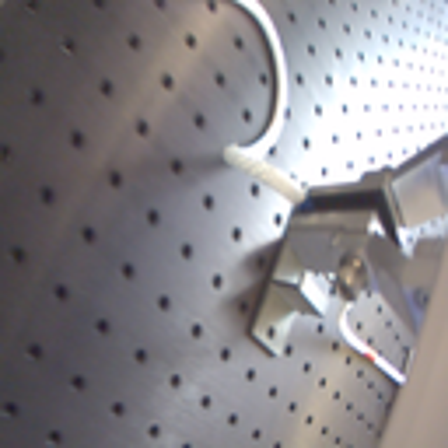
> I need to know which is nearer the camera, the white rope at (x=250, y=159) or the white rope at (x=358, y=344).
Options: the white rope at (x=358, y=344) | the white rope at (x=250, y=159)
the white rope at (x=250, y=159)
